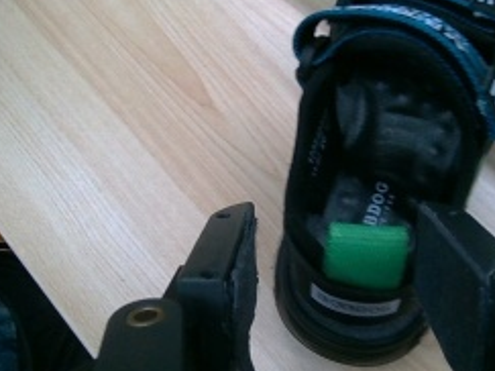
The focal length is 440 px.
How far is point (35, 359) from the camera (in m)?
0.28
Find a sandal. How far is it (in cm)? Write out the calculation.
Location: (404, 76)
Edge pixels: (293, 153), (478, 167)
Apparent size = sqrt((478 - 293)**2 + (167 - 153)**2) = 186 px
Physical size ~ 6.0 cm
Depth = focal length * physical size / apparent size = 440 * 6.0 / 186 = 14.2 cm
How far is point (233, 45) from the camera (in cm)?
23.2
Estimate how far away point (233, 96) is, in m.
0.23
